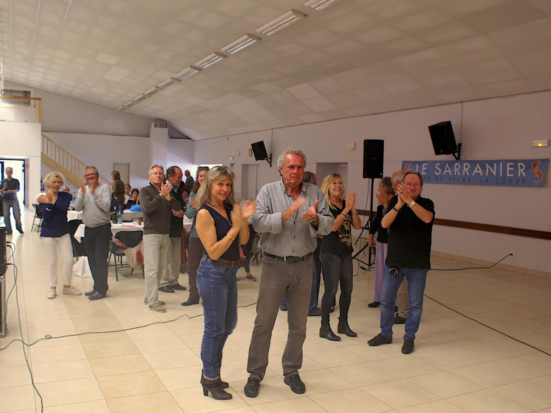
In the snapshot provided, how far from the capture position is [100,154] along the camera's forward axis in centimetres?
1954

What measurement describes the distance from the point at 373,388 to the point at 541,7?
5.37 m

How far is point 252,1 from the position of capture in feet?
23.3

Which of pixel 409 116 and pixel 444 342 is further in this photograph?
pixel 409 116

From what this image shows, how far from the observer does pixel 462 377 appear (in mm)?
3441

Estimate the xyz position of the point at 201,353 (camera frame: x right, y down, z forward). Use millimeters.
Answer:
(-469, 930, 2849)

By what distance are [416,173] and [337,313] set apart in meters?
1.94

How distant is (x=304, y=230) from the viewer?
9.83 feet

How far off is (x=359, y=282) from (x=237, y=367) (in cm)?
363

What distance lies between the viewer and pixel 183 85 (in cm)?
1366

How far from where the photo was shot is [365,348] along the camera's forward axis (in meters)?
4.00

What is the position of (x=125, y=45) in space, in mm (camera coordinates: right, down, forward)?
(-3564, -3819, 10683)

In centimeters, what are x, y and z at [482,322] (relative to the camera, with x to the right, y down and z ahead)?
(227, 127, 491)

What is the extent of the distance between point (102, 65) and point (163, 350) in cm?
1145

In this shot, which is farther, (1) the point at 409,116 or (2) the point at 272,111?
(2) the point at 272,111

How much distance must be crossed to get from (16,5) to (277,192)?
9525 mm

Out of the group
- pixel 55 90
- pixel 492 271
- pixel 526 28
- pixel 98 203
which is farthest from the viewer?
pixel 55 90

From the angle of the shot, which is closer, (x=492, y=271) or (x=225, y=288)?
(x=225, y=288)

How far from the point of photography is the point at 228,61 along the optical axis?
34.7 feet

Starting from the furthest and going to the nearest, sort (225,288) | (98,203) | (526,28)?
(526,28), (98,203), (225,288)

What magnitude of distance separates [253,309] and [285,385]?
1.91m

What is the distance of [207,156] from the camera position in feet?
64.3

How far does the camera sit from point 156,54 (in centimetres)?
1092
